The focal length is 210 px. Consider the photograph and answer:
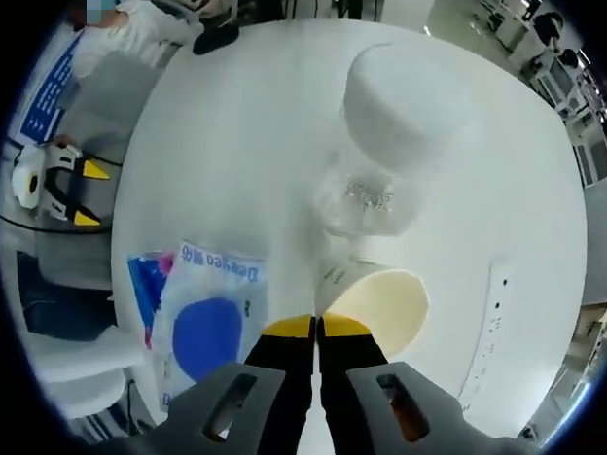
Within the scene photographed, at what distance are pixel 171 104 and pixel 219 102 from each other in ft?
0.359

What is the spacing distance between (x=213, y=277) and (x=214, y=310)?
0.113 feet

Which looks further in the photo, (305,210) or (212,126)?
(212,126)

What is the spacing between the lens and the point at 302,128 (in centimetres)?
21.7

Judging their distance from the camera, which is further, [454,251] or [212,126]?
[212,126]

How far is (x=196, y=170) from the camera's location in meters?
0.225

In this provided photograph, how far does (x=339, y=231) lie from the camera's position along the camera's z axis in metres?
0.202

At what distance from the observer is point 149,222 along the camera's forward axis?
22.6 centimetres

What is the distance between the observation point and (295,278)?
20.1cm

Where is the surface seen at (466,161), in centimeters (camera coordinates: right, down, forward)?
(21.0, -8.4, 19.4)

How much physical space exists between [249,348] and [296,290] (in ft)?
0.262

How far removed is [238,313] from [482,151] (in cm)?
37.0

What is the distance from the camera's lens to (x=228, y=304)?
18.6 cm

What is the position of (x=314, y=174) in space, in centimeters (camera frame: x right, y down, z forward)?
(1.2, -5.5, 21.0)

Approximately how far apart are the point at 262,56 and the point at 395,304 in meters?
0.365

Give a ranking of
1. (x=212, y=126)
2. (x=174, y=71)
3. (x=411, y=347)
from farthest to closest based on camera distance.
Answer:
(x=174, y=71) → (x=212, y=126) → (x=411, y=347)

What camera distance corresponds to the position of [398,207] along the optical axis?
19.8 cm

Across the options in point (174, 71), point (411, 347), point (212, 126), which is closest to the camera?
point (411, 347)

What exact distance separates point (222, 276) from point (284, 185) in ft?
0.377

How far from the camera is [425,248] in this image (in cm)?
19.1

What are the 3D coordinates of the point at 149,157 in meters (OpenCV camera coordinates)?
(-0.242, -0.106, 0.239)

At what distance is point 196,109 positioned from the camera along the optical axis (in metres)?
0.238

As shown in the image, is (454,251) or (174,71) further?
(174,71)
